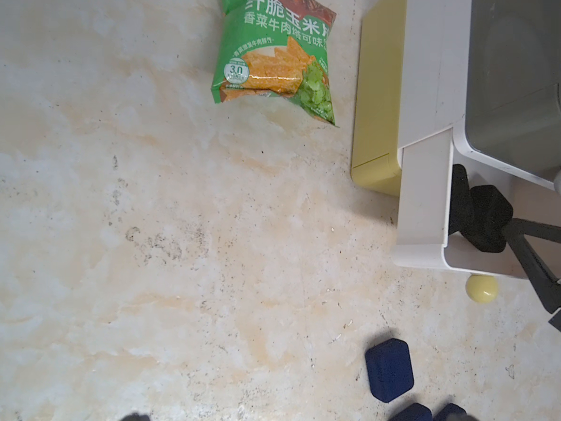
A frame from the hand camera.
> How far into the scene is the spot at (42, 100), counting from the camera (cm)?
25.6 centimeters
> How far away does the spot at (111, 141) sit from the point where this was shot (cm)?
27.3 centimeters
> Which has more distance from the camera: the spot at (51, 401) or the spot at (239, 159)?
the spot at (239, 159)
